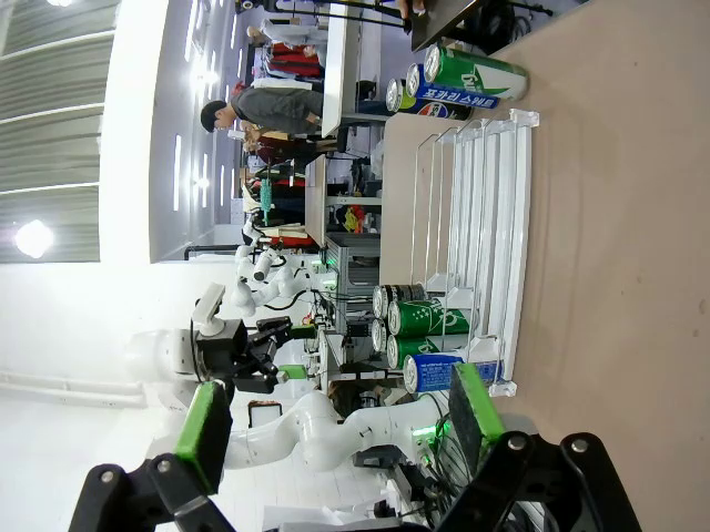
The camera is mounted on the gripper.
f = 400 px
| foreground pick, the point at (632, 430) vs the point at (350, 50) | The point at (632, 430) |
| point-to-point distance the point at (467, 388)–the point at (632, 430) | 31.3 cm |
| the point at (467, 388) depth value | 12.4 cm |
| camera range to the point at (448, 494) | 96.1 cm |
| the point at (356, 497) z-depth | 312.7 cm |
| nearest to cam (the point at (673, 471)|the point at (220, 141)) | The point at (673, 471) |
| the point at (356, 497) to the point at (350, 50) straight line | 331.6 cm |
